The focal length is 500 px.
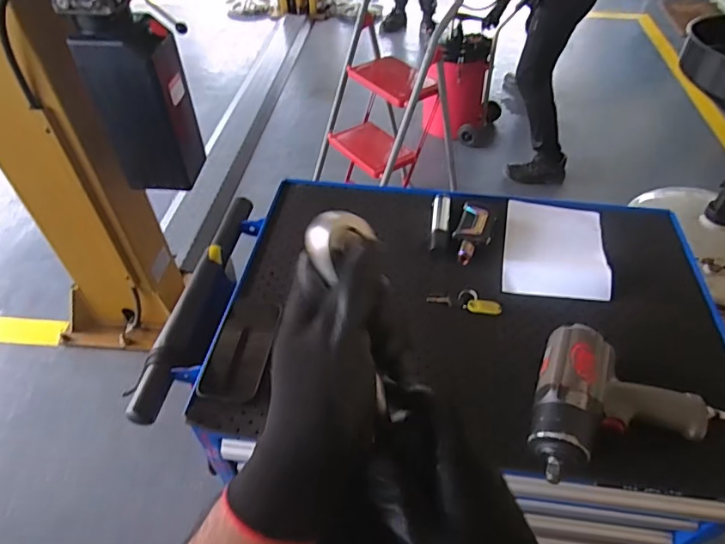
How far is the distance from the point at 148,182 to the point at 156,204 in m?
0.992

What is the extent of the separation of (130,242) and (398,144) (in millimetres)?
951

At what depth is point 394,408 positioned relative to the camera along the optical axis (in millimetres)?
319

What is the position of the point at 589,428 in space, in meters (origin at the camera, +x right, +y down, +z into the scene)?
(0.245, 0.168, 0.539)

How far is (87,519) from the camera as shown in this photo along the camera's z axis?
153.3 centimetres

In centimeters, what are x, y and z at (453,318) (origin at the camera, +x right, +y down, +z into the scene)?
(12.7, 6.4, 69.2)

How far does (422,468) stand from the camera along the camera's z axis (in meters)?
0.297

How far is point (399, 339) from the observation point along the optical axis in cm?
30.1

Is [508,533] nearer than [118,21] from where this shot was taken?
Yes

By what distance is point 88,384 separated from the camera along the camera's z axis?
70.43 inches

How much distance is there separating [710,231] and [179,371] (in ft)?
3.858

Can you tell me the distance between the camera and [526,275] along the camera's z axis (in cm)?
73.8

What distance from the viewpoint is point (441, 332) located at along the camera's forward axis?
0.672 m

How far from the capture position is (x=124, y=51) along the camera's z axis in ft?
3.928

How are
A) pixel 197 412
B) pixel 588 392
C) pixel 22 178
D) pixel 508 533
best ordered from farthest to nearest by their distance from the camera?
pixel 22 178 > pixel 197 412 > pixel 588 392 > pixel 508 533

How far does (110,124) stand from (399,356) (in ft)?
4.250

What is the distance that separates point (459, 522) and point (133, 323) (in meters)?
1.789

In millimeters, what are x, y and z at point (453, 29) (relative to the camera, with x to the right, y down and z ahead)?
(485, -1281, 2610)

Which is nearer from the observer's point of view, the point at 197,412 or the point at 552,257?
the point at 197,412

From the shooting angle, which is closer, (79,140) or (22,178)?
(79,140)

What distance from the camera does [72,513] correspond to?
1.528 m

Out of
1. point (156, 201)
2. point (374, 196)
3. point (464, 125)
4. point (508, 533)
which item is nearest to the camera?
point (508, 533)

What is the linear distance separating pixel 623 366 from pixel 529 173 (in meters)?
2.022
